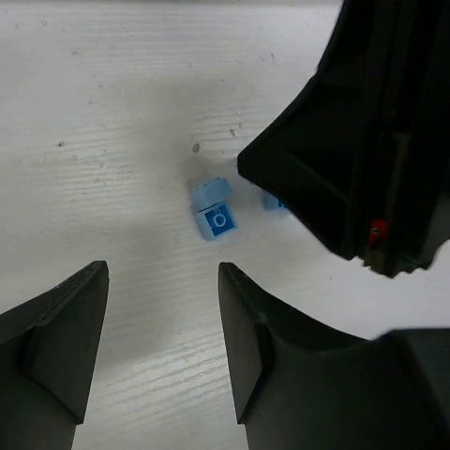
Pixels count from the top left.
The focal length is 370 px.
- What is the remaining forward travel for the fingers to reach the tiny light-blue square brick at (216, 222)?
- roughly 3.9 centimeters
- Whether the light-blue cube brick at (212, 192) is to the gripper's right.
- yes
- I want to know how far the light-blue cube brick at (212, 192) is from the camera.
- roughly 18.4 centimeters
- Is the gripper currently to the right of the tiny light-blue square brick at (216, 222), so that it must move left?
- no
